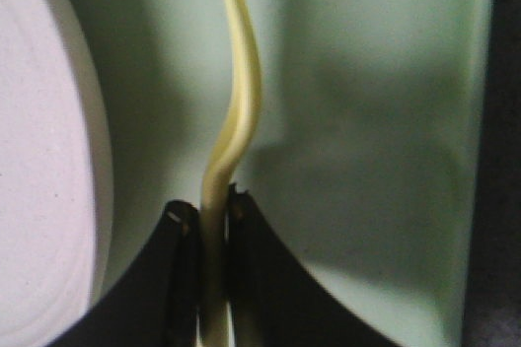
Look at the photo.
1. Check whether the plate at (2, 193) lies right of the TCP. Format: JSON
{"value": false}
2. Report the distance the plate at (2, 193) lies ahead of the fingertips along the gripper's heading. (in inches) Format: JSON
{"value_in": 2.3}
